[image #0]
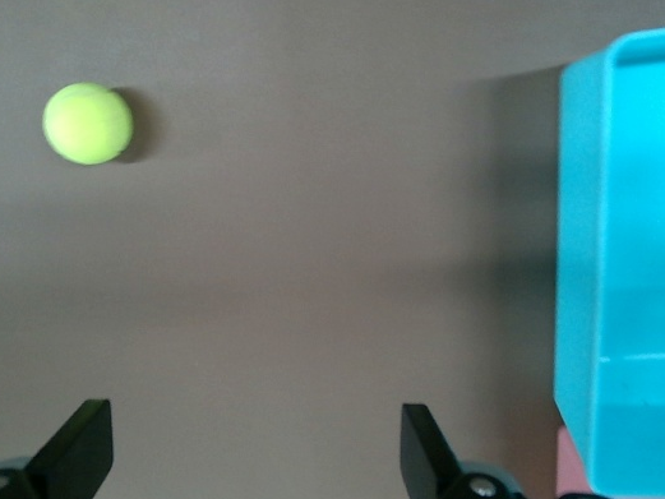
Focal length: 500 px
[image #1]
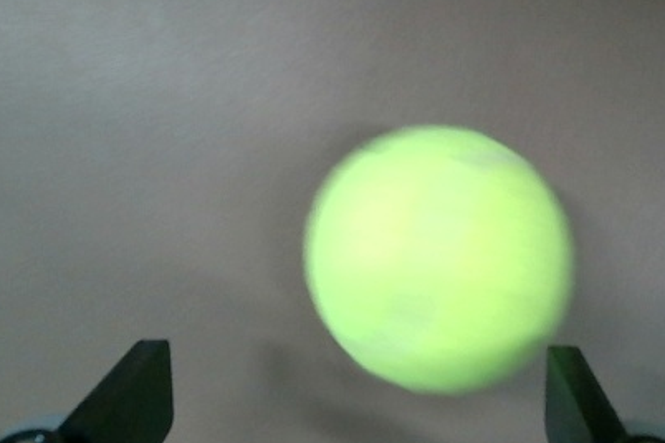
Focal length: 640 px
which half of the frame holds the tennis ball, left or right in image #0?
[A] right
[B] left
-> B
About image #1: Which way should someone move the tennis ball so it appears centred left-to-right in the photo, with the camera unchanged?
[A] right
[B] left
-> B
